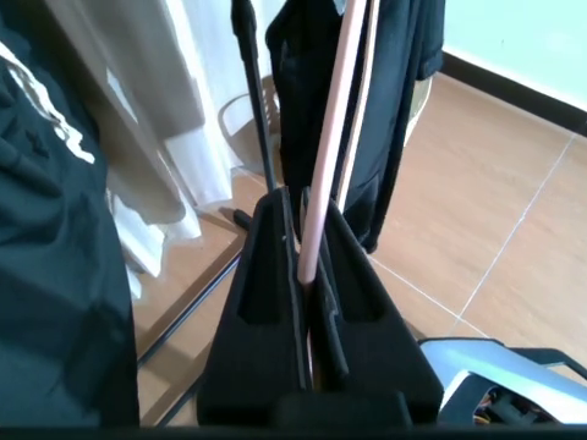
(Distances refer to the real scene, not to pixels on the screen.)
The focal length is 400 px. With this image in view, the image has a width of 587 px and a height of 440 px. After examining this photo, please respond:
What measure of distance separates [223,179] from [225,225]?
0.162 metres

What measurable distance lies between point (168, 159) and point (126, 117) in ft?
0.958

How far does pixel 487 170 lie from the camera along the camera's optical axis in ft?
4.511

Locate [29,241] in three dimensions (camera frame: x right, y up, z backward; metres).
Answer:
(-0.247, -0.020, -0.355)

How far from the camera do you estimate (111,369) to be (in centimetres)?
45.2

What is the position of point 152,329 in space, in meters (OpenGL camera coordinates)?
(-0.432, -0.334, -1.186)

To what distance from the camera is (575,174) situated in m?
1.353

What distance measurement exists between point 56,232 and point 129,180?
612 mm

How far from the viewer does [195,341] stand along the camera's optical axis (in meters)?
1.165

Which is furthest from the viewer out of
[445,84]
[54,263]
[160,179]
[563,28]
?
[445,84]

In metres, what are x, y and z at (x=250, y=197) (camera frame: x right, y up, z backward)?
(-0.151, 0.077, -1.361)

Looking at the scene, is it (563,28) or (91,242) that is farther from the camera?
(563,28)

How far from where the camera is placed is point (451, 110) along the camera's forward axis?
59.41 inches

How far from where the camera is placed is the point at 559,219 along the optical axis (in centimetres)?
127.8

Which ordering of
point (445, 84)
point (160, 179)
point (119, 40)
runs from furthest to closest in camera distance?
point (445, 84) > point (160, 179) > point (119, 40)

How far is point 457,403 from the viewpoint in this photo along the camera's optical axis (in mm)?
827

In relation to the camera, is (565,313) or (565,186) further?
(565,186)

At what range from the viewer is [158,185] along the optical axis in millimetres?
1017

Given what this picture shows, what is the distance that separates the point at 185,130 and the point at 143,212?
10.77 inches

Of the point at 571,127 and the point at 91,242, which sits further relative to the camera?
the point at 571,127

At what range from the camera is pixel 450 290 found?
1.178 metres

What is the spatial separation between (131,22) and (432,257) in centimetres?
100.2

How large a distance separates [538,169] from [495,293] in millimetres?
489
